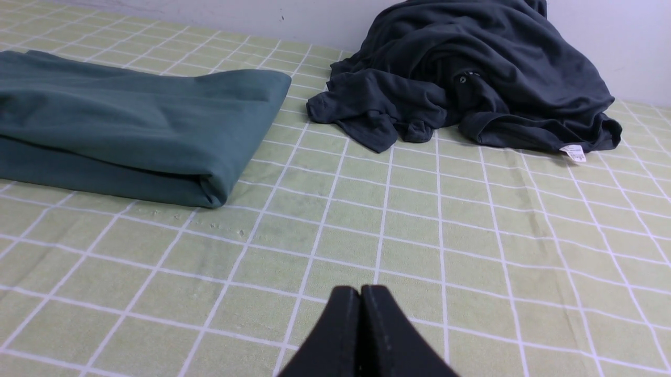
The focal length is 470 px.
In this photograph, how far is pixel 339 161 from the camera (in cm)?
49.5

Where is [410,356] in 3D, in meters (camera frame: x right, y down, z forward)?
(0.011, 0.027, 0.082)

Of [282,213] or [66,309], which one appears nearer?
[66,309]

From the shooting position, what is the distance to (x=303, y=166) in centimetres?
47.9

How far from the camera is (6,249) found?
1.093 ft

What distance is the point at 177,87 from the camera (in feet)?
1.659

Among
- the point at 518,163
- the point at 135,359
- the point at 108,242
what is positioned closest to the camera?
the point at 135,359

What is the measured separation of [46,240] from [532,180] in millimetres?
454

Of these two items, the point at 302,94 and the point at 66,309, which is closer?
the point at 66,309

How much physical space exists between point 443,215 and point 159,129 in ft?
0.851

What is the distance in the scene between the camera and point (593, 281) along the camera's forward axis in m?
0.388

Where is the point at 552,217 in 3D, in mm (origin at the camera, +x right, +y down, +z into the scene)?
(200, 20, 461)

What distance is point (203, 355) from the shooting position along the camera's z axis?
0.285 m

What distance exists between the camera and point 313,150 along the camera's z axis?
50.7cm

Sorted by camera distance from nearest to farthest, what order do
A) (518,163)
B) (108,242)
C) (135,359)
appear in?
(135,359) < (108,242) < (518,163)

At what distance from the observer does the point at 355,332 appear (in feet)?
0.299

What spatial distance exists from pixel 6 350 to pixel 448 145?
0.453 metres

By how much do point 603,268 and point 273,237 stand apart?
0.911 feet

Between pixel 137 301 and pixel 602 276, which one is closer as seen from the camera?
pixel 137 301

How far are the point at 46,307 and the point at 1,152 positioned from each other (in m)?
0.171

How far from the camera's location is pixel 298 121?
55.6cm

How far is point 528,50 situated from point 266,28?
15.86 inches

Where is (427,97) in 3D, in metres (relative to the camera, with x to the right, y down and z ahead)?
(0.097, -0.119, 0.565)
